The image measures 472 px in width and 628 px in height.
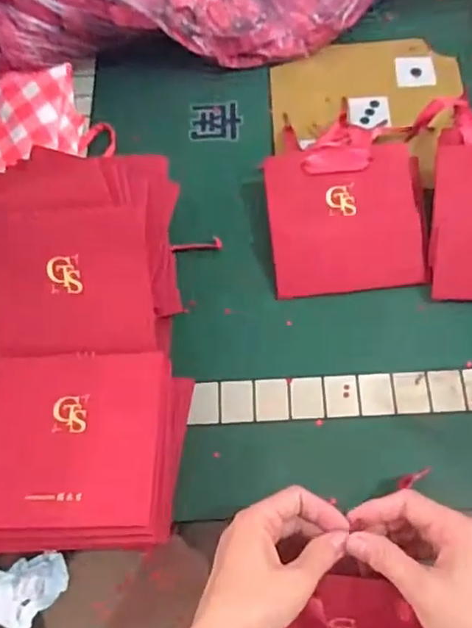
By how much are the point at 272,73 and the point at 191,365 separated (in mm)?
352

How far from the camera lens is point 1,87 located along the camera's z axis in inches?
25.06

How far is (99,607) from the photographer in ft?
1.440

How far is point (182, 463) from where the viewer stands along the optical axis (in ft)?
1.583

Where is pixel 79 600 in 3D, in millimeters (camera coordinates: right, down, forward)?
(-124, 229, 443)

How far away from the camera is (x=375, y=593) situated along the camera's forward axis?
1.329 feet

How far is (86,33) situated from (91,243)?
0.293 m

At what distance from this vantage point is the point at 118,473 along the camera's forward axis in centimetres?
41.8

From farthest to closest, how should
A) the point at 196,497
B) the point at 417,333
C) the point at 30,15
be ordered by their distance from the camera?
the point at 30,15
the point at 417,333
the point at 196,497

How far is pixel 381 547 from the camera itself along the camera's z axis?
36.0 centimetres

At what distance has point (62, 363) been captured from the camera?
1.534 feet

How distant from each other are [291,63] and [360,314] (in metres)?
0.318

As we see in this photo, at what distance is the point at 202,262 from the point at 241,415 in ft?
0.534

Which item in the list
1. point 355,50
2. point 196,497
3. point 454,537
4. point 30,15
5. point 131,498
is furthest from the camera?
point 355,50

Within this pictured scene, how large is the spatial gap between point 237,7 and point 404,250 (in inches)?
12.79

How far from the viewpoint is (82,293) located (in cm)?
48.7

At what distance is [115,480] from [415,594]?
8.68 inches

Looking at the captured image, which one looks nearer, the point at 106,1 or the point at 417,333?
the point at 417,333

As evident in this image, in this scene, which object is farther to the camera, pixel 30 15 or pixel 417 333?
pixel 30 15

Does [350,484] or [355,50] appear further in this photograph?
[355,50]

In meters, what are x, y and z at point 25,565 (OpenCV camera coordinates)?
(-0.167, 0.203, 0.451)

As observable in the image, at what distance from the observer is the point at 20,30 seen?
2.073ft

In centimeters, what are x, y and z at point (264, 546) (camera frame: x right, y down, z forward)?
(1.9, 14.9, 35.1)
